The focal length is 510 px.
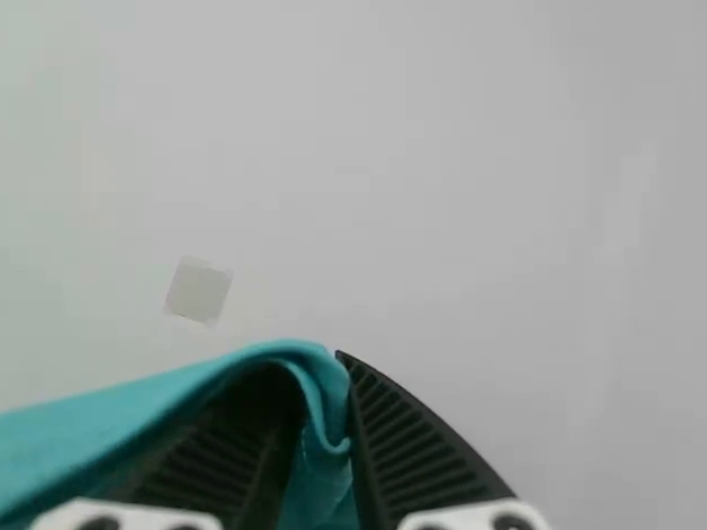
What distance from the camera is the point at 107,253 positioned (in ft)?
1.758

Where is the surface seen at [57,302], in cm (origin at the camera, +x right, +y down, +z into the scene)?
(-30.3, 3.8, 52.8)

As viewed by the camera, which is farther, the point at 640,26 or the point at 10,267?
the point at 640,26

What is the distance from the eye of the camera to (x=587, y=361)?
1.968 ft

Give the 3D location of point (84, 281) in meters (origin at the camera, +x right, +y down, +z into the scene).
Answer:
(-0.278, 0.017, 0.532)

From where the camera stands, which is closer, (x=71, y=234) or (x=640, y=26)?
(x=71, y=234)

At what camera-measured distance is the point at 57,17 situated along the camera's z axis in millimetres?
555

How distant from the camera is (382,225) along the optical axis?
0.585 m

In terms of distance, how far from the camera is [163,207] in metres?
0.547

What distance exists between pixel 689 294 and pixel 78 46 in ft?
2.456

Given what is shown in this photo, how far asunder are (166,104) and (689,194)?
620 millimetres

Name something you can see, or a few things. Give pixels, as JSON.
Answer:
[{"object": "shirt", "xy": [160, 416]}]

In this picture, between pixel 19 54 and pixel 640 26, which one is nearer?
pixel 19 54

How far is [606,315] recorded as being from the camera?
604 mm

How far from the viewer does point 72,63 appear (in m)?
0.552

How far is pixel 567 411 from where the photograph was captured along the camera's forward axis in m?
0.594

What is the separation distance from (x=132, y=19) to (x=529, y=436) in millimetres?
649

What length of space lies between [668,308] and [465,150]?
0.304 m
